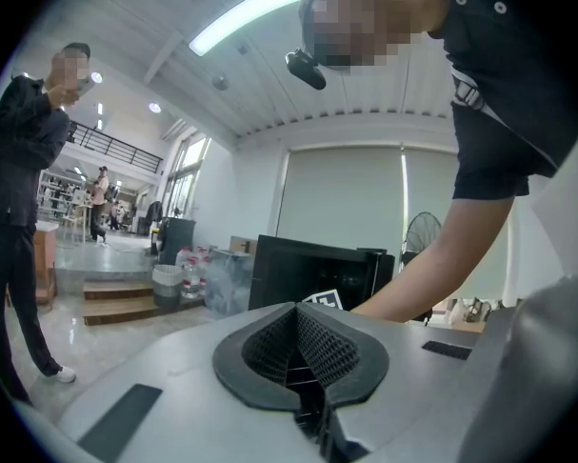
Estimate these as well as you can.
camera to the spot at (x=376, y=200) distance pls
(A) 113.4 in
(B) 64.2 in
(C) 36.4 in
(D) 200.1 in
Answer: B
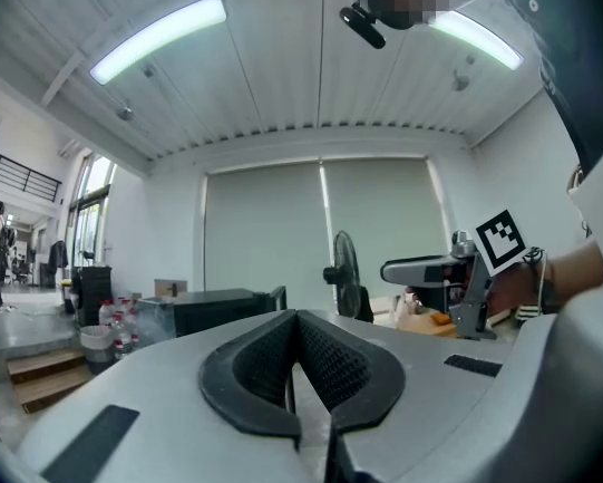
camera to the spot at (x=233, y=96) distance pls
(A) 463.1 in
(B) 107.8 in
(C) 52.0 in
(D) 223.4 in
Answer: C
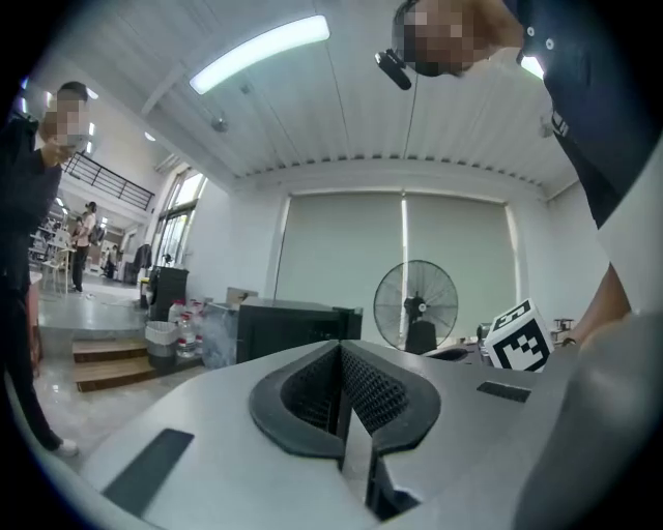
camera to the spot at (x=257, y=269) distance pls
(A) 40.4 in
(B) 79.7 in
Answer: B
